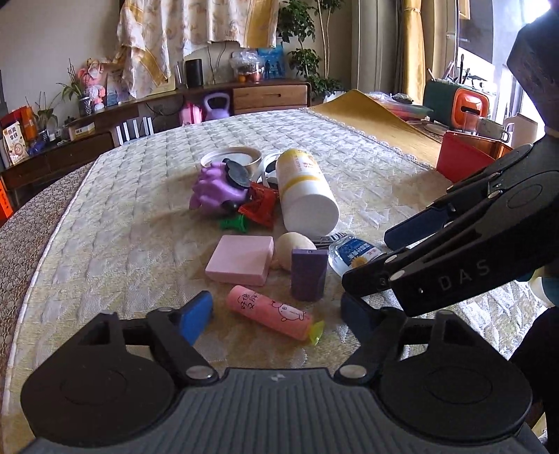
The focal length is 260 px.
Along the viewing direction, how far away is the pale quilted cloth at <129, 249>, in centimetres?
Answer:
21.2
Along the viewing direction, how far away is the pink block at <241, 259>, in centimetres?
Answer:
18.6
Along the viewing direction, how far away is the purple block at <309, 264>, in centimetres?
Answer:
15.4
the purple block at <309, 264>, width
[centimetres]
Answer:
2.1
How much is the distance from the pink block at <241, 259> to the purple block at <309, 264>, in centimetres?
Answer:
5.5
